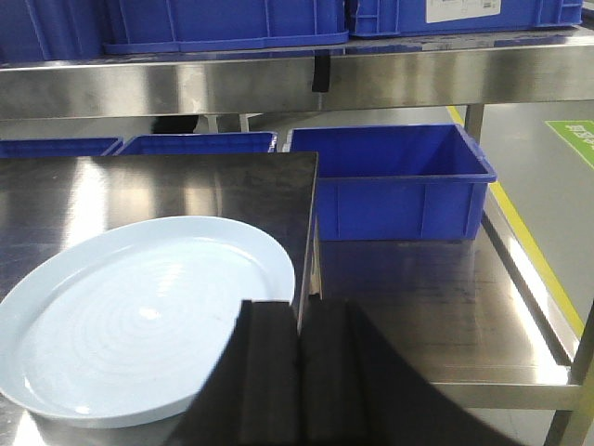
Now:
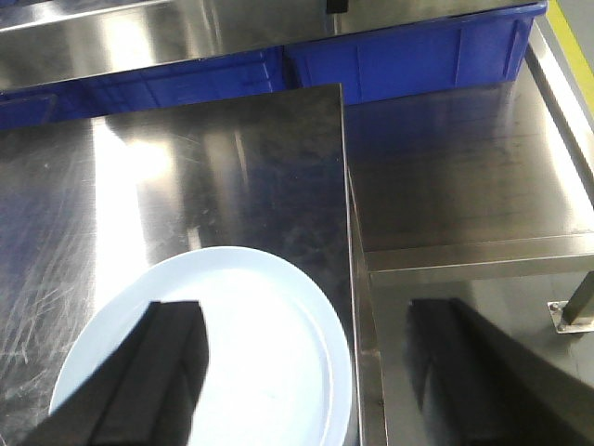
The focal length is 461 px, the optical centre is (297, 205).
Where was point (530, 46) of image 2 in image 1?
[487, 216]
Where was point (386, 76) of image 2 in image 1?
[361, 219]
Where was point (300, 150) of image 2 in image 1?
[276, 182]
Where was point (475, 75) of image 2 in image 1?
[439, 229]
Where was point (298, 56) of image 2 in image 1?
hidden
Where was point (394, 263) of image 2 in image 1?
hidden
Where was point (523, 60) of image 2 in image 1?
[480, 224]
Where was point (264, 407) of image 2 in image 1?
[209, 326]
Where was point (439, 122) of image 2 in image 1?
[407, 263]
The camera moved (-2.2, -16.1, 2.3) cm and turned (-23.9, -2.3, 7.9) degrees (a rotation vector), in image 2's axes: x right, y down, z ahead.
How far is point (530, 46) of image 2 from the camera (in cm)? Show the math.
Same point in image 1: (487, 216)
Lens distortion: small
With the camera's turn undone = (487, 216) rotated by (23.9, 2.3, -7.9) degrees = (514, -20)
Parallax in y = -20 - 46 = -66 px
Pixels from centre = -20 - 205 = -225 px
Depth = (focal length · move down - pixels from centre · move ahead) / parallax = (461 · (-16.1) - (-225) · 2.3) / (-66) = (-7422.1 - (-517.5)) / (-66) = -6904.6 / (-66) = 104.6 cm
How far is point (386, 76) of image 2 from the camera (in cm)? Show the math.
Same point in image 1: (361, 219)
Lens distortion: small
With the camera's turn undone = (361, 219) rotated by (23.9, 2.3, -7.9) degrees = (374, 6)
Parallax in y = 6 - 76 = -70 px
Pixels from centre = 6 - 205 = -199 px
Depth = (focal length · move down - pixels from centre · move ahead) / parallax = (461 · (-16.1) - (-199) · 2.3) / (-70) = (-7422.1 - (-457.7)) / (-70) = -6964.4 / (-70) = 99.5 cm
